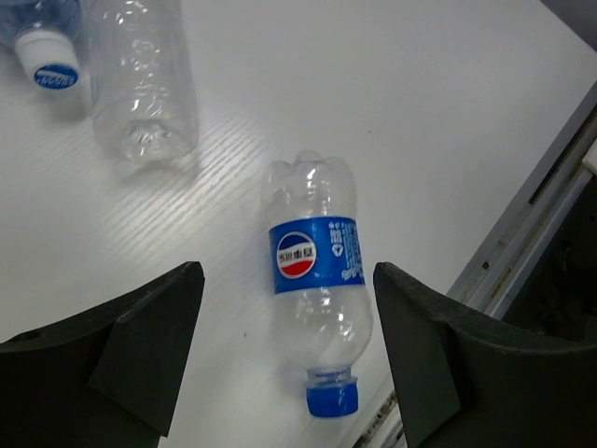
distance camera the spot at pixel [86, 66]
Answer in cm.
26.4

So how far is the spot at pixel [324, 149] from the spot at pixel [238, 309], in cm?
14.0

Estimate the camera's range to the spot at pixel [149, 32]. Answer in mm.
239

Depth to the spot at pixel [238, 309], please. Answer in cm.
24.6

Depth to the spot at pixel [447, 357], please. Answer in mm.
77

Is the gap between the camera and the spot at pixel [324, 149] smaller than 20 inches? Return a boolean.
True

